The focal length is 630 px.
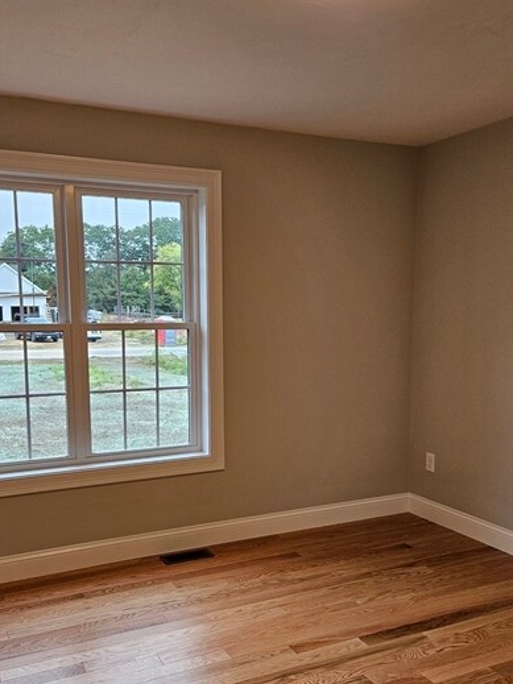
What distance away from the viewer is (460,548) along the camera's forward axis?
3.75 metres

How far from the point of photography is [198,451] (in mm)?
3855

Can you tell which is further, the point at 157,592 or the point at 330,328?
the point at 330,328

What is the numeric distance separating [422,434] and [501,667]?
6.67 feet

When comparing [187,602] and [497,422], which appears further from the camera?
[497,422]

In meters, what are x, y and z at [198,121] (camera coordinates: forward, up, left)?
(3.71, 1.22, 0.32)

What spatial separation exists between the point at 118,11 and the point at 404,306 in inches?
107

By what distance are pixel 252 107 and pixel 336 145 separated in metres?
0.84

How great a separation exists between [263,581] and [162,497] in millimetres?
805

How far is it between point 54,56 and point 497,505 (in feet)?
10.8

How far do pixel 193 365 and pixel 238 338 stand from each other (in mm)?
320

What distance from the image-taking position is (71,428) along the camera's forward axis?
11.6ft

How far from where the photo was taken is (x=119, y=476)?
3.57m

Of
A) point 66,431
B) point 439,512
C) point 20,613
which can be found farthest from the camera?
point 439,512

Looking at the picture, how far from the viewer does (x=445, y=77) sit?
3.02 metres

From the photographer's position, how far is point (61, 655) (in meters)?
2.57

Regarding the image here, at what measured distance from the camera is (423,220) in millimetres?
4349

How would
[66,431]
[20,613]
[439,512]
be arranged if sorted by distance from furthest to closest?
[439,512] → [66,431] → [20,613]

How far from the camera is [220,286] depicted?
12.4 feet

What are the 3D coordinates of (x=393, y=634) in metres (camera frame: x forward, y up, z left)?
(2.73, -1.32, -0.62)

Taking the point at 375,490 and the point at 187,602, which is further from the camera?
the point at 375,490

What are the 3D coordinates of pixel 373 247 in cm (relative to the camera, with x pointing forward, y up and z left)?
(428, 62, -78)

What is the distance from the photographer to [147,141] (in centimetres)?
359
